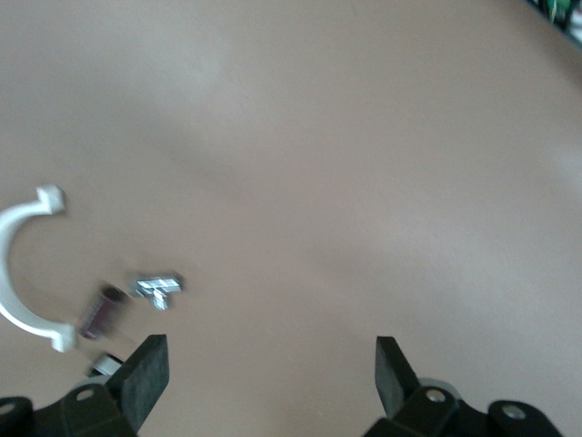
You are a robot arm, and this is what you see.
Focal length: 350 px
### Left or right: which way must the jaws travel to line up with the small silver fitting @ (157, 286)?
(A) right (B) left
B

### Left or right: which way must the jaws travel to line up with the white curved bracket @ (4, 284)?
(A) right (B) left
B

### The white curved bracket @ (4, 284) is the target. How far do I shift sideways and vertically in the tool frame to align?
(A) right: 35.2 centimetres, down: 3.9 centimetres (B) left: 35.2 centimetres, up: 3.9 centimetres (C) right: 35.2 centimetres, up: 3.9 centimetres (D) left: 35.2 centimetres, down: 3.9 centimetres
D

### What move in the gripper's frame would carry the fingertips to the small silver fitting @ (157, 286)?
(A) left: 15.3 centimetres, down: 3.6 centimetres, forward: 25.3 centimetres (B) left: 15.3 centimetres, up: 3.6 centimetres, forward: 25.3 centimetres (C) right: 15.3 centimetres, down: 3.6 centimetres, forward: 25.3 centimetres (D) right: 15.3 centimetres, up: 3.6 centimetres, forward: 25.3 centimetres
A

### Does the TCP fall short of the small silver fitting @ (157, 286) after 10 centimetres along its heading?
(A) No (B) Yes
B

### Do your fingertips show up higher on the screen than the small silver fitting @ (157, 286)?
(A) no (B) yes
A

